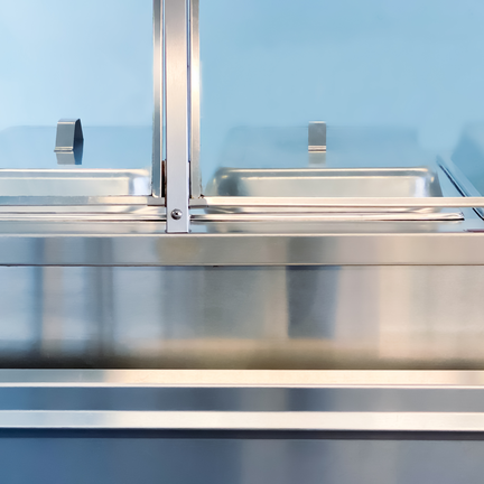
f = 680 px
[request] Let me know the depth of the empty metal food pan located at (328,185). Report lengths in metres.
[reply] Approximately 0.872 metres.
